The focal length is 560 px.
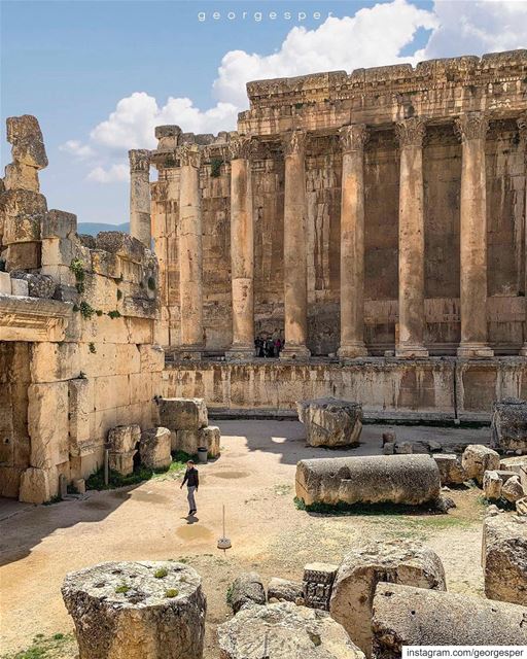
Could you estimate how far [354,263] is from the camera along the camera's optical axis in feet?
70.7

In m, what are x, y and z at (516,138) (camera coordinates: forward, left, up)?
(22.70, -10.19, 7.70)

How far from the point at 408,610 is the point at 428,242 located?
2089 centimetres

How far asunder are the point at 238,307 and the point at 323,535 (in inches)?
573

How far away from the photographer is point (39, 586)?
7.11m

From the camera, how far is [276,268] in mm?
25766

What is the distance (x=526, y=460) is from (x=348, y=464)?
436 cm

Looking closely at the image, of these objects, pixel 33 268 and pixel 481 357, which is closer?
pixel 33 268

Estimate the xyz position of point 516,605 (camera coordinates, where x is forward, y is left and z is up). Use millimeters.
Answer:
(4812, -2159, -2362)

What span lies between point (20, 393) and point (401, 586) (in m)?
8.54

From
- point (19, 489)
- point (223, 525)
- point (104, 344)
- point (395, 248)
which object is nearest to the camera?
point (223, 525)

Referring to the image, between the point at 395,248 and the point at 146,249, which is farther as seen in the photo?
the point at 395,248

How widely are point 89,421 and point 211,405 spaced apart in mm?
10048

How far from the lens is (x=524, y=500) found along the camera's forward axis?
959 cm

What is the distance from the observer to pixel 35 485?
414 inches

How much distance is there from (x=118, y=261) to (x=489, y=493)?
9434 mm

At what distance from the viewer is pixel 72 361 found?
11.5 m

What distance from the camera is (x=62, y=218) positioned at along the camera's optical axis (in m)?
11.4

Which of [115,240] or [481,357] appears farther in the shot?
[481,357]

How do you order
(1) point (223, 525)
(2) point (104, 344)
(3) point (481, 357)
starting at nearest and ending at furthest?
1. (1) point (223, 525)
2. (2) point (104, 344)
3. (3) point (481, 357)

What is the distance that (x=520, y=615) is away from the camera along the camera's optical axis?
4605 millimetres

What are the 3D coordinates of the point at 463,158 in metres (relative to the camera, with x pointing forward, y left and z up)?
(20.59, -7.32, 6.27)

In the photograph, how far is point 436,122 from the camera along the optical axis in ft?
69.4
